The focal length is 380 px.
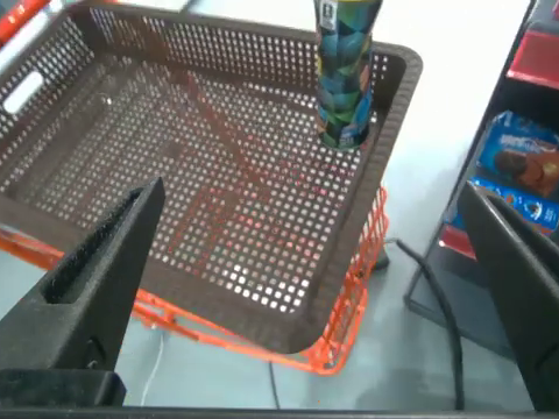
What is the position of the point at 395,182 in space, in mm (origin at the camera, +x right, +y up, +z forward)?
(370, 87, 1214)

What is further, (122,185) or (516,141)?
(516,141)

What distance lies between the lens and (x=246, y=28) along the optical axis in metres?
0.486

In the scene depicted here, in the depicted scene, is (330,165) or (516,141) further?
(516,141)

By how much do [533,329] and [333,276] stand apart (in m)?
0.237

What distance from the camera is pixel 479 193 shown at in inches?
4.52

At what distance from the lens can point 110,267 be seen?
88 mm

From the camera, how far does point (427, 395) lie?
0.911m

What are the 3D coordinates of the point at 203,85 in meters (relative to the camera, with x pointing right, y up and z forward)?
(-0.109, 0.179, 0.553)

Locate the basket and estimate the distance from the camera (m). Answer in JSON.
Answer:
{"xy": [141, 151], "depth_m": 0.512}

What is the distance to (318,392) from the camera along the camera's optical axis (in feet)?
3.144

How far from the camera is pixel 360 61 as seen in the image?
34.3 centimetres

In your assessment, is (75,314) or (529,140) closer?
(75,314)

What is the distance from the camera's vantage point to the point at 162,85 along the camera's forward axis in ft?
1.859

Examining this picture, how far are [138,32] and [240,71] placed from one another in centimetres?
16.6

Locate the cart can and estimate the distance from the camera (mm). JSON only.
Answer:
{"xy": [345, 82], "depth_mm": 357}

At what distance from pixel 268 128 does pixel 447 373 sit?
2.594ft

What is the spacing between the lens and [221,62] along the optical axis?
532mm

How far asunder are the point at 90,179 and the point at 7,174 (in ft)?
0.385
